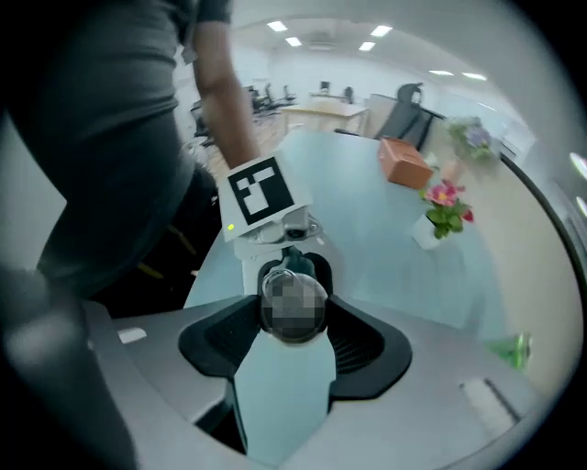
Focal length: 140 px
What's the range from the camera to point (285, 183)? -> 128 mm
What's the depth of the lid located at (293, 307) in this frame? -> 86 mm
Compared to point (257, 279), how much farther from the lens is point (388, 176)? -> 234 mm
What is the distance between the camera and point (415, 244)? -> 259 mm
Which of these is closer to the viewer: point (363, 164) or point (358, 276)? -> point (358, 276)
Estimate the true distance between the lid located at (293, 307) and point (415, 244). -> 331 mm
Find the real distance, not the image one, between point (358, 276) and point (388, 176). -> 354 mm
